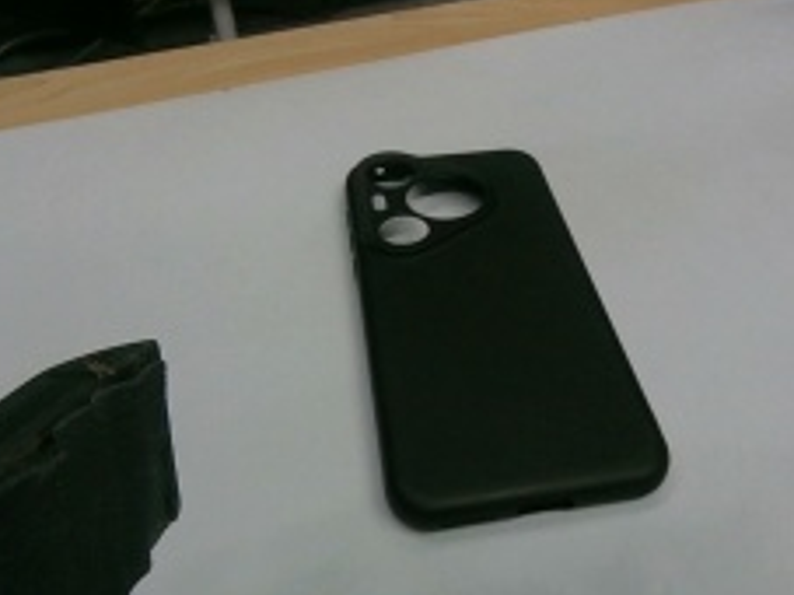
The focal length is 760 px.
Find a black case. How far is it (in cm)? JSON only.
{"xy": [494, 330], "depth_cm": 23.6}
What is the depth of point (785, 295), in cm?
26.6
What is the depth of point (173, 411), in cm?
22.4
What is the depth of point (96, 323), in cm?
24.8
